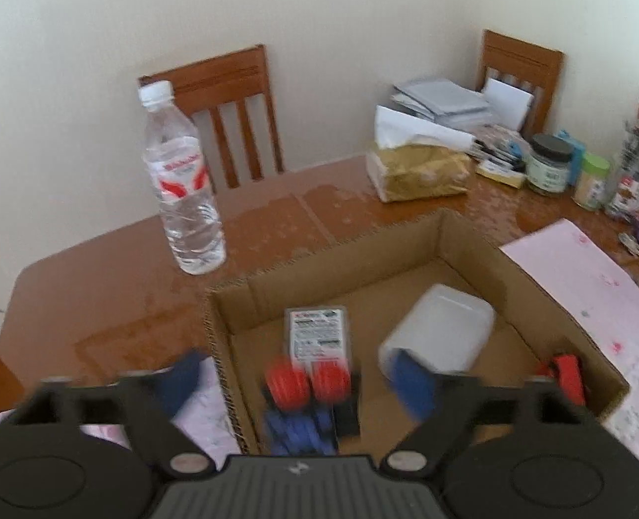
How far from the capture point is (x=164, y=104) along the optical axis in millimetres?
312

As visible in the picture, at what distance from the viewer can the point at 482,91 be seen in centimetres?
124.8

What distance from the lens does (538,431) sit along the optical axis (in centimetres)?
6.2

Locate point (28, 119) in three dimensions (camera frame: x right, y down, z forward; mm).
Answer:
(-871, -432, 796)

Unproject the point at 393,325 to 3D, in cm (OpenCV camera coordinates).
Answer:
(6.8, 5.9, 32.7)

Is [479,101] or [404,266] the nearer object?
[404,266]

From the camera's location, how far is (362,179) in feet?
1.827

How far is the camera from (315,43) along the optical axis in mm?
1062

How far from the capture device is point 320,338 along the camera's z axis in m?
0.306

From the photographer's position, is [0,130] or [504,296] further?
[0,130]

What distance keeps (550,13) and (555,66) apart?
0.673ft

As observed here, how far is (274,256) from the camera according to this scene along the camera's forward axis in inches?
17.12

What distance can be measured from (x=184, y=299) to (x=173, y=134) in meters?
0.181

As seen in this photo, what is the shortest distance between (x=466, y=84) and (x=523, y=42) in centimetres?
37.5

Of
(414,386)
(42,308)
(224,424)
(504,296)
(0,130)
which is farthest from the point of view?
(0,130)

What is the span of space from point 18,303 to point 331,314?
46.0 cm

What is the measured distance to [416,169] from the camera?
0.469 m

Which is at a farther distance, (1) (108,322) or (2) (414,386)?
(1) (108,322)

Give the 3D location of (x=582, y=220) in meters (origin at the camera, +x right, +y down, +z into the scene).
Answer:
(0.388, -0.059, 0.441)

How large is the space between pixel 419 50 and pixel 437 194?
1032 mm

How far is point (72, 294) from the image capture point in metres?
0.412

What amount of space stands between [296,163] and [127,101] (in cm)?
62.6

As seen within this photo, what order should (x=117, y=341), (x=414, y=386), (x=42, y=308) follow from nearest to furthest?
1. (x=414, y=386)
2. (x=117, y=341)
3. (x=42, y=308)
